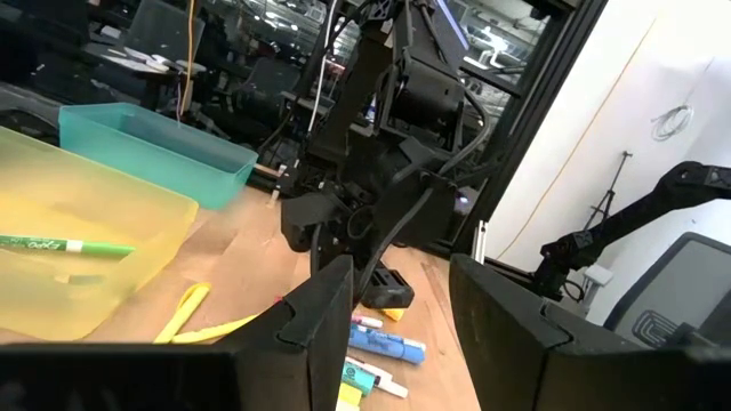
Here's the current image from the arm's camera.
Should I advise someone starting from the green-and-white marker near (37, 243) to search to the left in the image for the blue marker near (371, 341)?
A: no
B: yes
A
If you push the green-and-white marker near (37, 243) sideways from its right side, as seen from the camera, does it move toward the gripper or away from the gripper?
A: toward the gripper
B: away from the gripper
B
